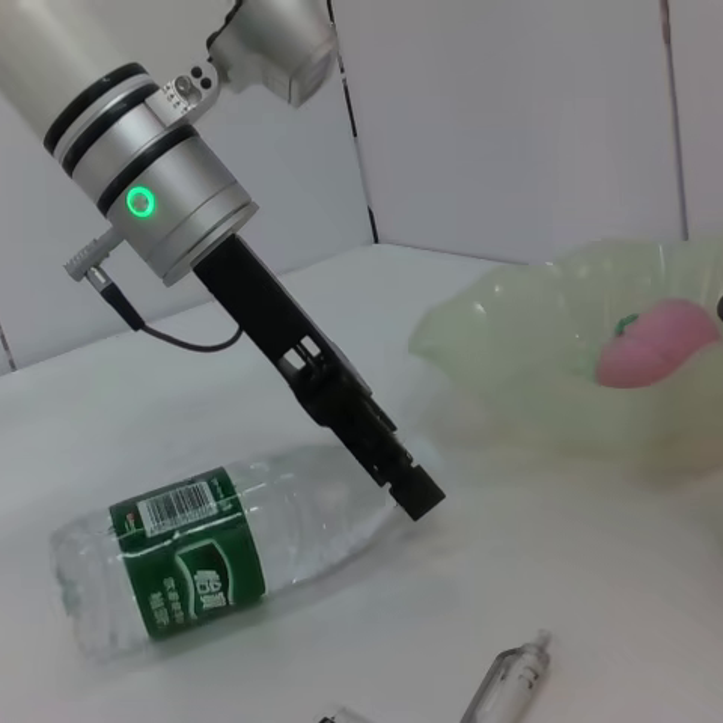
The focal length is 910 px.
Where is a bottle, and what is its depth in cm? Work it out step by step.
Position in the image: (148, 568)
Edges: (203, 473), (251, 605)
Apparent span = √((251 - 203)² + (605 - 473)²) = 140 px
Actual span ≈ 5.9 cm
Distance from the camera = focal length · actual span / apparent span = 910 · 5.9 / 140 = 38.4 cm
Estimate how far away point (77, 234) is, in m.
0.857
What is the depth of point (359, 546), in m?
0.418
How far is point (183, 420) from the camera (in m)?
0.640
